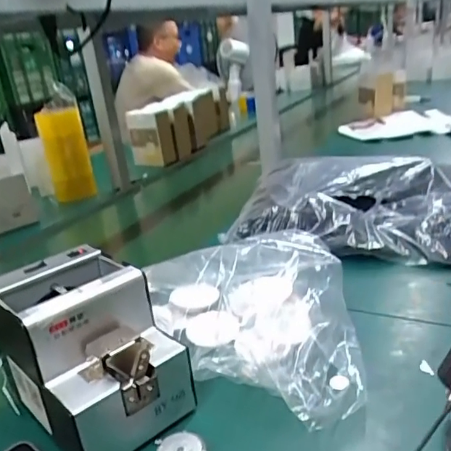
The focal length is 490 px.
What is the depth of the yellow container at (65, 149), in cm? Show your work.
Edge pixels: (55, 109), (78, 200)
Physical size ~ 23.6 cm
Size in the image = sqrt((78 - 55)**2 + (200 - 109)**2) = 94 px
Distance = focal length * physical size / size in the image = 490 * 23.6 / 94 = 123.0 cm
